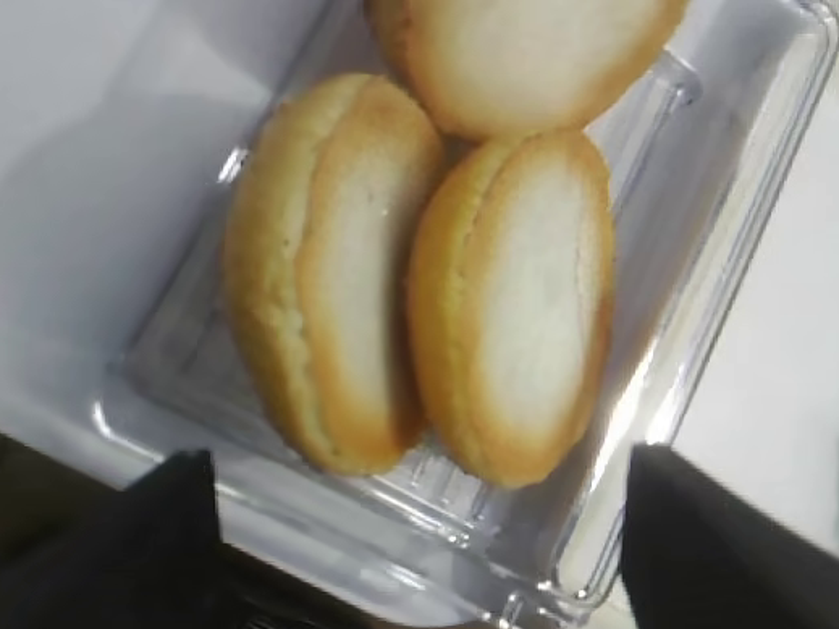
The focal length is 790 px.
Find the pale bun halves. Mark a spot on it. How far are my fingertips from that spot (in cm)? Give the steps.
Where the fingertips would meet: pixel (421, 533), depth ≈ 12.1 cm
Pale bun halves: pixel (429, 291), depth ≈ 17.8 cm
Ahead = object depth - fingertip depth = 17.8 - 12.1 = 5.7 cm
Right of the fingertips ≈ 0.2 cm
Down from the fingertips ≈ -4.1 cm
Straight-line distance = sqrt(ahead^2 + right^2 + down^2) = sqrt(5.7^2 + 0.2^2 + (-4.1)^2) = 7.0 cm
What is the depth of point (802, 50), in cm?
26.1
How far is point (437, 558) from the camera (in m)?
0.244
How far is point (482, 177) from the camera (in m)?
0.182
